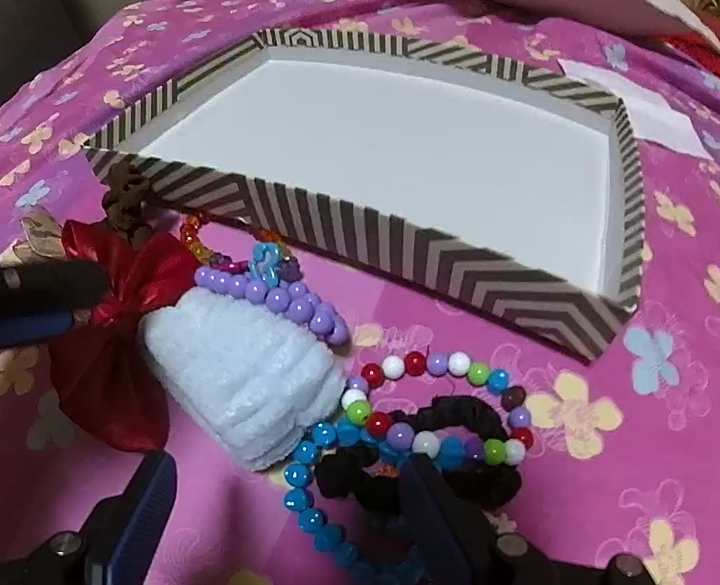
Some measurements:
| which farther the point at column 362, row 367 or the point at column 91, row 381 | The point at column 362, row 367 |
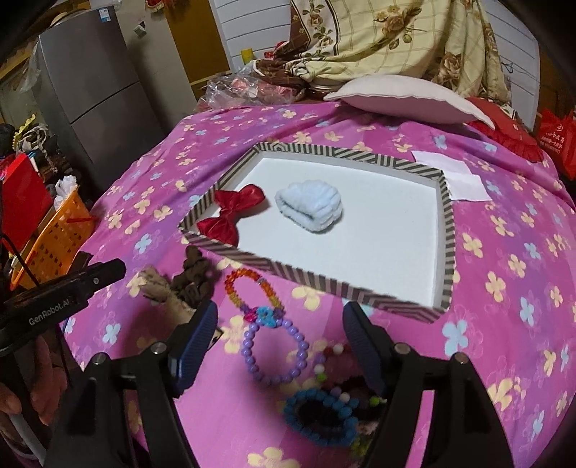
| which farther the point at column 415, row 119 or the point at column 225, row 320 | The point at column 415, row 119 |
